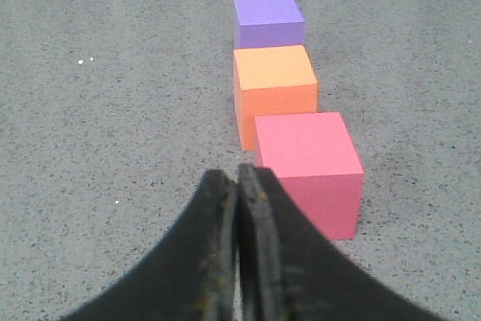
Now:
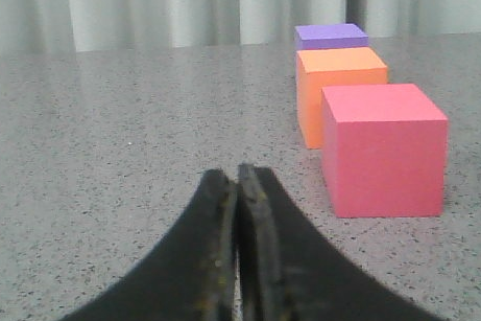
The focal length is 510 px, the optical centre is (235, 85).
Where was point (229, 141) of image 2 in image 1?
[168, 141]
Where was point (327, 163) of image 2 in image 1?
hidden
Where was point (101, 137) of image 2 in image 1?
[42, 136]
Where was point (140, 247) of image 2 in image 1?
[89, 289]
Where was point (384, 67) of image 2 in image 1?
[315, 83]
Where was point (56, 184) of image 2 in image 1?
[2, 207]
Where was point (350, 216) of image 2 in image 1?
hidden
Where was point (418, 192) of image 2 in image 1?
[336, 224]
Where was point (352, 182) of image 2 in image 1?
hidden
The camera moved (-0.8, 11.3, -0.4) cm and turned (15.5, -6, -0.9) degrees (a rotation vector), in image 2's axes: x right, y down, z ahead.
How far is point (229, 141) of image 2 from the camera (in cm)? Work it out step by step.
In image 1: (168, 141)
Lens distortion: small
Without the rotation = (168, 141) rotated by (-15.5, 6, 0.9) degrees = (217, 287)
Shift in y = 287 − 141 = 146 px
Pixels from centre = 287 − 85 = 202 px
Depth = (focal length × move down − pixels from centre × move ahead) / shift = (510 × 11.3 − 202 × (-0.4)) / 146 = (5763 − (-80.8)) / 146 = 5843.8 / 146 = 40.0 cm
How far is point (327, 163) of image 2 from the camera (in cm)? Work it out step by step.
In image 1: hidden, so can't triangulate
Depth ≈ 32.0 cm
